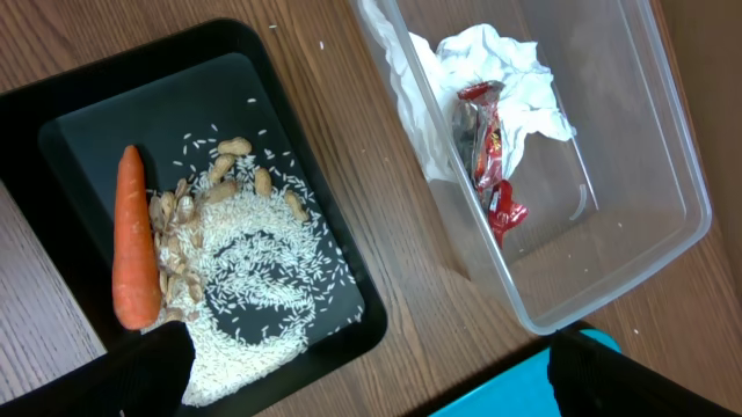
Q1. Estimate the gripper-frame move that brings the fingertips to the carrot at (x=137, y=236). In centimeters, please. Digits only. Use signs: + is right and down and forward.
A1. [-17.0, 6.4, 16.3]

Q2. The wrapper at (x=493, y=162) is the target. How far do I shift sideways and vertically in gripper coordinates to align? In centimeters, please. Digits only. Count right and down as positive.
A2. [9.6, 2.6]

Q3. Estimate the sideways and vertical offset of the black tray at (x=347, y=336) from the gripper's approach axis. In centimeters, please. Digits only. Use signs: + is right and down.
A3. [-2.2, 17.0]

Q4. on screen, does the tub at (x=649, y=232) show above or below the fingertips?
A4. above

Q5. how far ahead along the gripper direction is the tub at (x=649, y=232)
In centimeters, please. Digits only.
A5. 20.7

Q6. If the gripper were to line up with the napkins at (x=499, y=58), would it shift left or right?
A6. right

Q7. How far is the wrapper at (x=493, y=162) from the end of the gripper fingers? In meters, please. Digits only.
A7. 0.237

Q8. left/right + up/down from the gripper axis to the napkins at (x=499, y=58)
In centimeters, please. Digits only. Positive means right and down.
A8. [11.0, -4.7]

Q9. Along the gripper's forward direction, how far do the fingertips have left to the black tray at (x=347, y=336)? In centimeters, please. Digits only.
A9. 17.4

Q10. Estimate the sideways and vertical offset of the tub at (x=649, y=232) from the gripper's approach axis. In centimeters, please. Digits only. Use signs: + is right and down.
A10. [23.6, 8.5]

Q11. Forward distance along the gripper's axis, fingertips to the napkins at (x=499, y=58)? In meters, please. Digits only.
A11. 0.283

